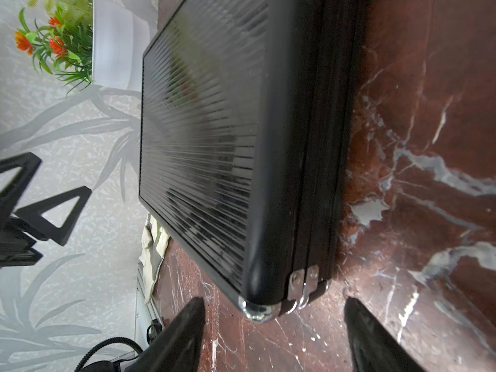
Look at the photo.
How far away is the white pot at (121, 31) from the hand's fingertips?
around 421 mm
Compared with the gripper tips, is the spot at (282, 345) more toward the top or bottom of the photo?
bottom
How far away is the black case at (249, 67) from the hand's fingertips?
around 107 mm
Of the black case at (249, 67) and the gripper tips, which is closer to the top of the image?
the black case at (249, 67)
